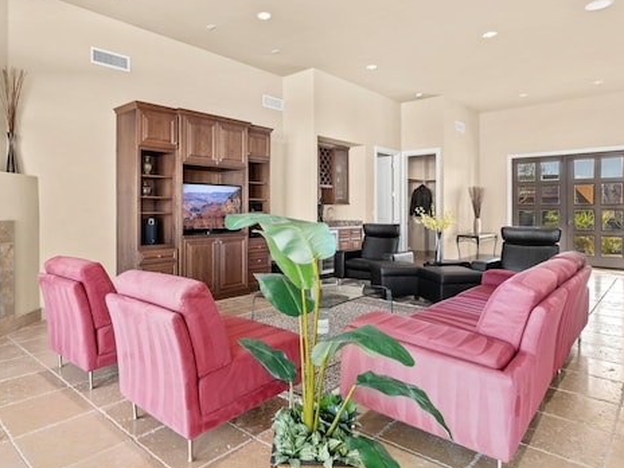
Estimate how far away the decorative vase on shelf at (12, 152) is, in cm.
410.9
